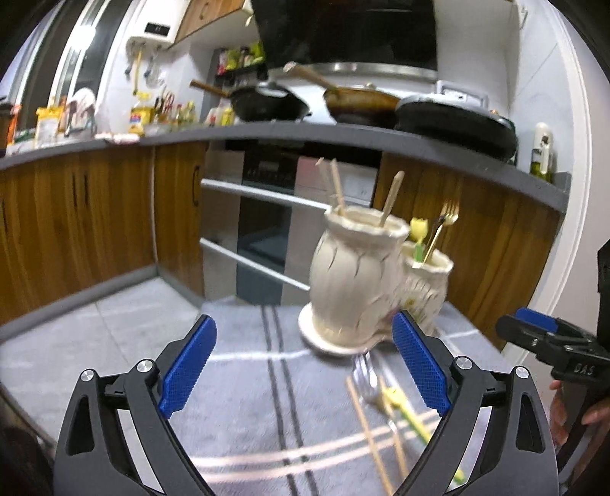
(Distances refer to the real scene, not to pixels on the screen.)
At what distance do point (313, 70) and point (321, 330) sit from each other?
1.206 metres

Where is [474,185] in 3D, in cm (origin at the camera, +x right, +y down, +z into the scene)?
(33.6, -13.2, 36.4)

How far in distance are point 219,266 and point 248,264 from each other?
20.5 cm

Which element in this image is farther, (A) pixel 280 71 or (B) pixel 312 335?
(A) pixel 280 71

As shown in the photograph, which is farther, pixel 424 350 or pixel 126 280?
pixel 126 280

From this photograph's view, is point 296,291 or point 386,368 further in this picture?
point 296,291

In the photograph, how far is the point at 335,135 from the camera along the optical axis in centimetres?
45.9

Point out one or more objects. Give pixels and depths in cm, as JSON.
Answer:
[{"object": "loose silver fork", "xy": [365, 378], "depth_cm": 22.0}, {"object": "checked cloth", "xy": [236, 382], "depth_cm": 19.3}, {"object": "double ceramic holder", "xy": [355, 275], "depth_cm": 19.9}]

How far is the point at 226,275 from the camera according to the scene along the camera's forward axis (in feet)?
2.645

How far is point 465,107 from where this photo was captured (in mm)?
291

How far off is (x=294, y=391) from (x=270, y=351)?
0.056m

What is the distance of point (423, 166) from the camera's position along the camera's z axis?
41.1 centimetres

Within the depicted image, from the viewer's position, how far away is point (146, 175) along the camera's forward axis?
36.37 inches

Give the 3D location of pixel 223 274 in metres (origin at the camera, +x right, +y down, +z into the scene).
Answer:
(-0.297, 0.083, 0.816)

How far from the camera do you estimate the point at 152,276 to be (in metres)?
1.133

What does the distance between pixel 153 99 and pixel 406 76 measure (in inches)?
58.39

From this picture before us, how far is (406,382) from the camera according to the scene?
0.215m

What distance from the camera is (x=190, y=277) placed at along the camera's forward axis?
95.4 cm
